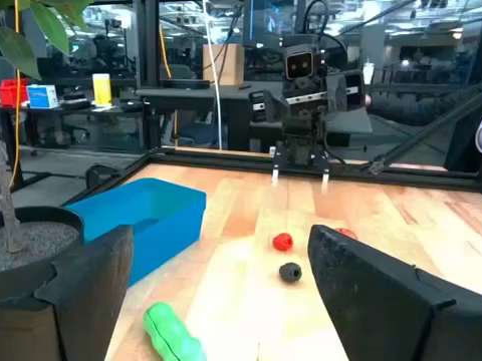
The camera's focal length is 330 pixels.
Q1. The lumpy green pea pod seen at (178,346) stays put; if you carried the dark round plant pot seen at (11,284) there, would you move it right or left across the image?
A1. Right

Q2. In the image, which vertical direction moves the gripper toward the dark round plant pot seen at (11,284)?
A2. Down

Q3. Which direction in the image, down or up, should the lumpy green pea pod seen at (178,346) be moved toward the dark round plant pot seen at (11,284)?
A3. Up

